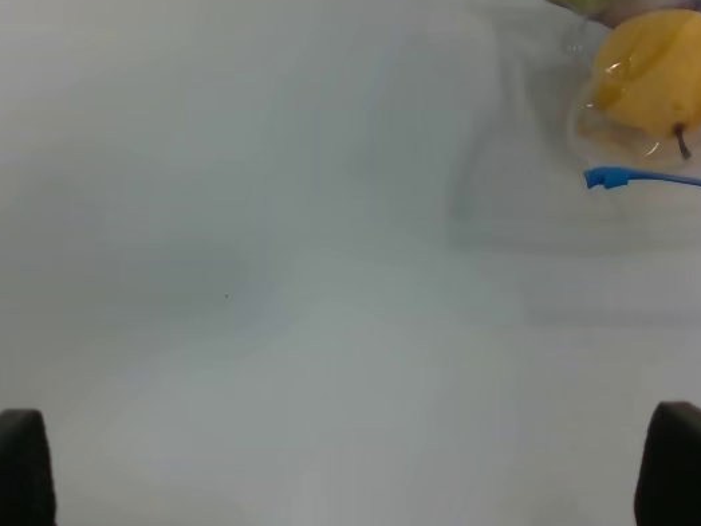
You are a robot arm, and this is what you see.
[request] If you measured straight from point <185, 48> to point <510, 314> with a ruler, what would you get? Answer in a sentence.
[reply] The vector from point <185, 48> to point <510, 314> has a length of 0.28 meters.
[request] Please compute the straight-line distance between point <560, 165> and point <669, 87>. Answer in a sentence.
[reply] From point <560, 165> to point <669, 87> it is 0.07 meters.
[request] Determine whether point <111, 243> is positioned at a distance of less than 1 meter from the camera.
[reply] Yes.
[request] i need the depth for point <185, 48>
Answer in a sentence.
[reply] The range from the camera to point <185, 48> is 0.54 meters.
[request] What's the distance from my viewpoint to point <547, 451>? Answer in a sentence.
[reply] By my estimate, point <547, 451> is 0.40 meters from the camera.
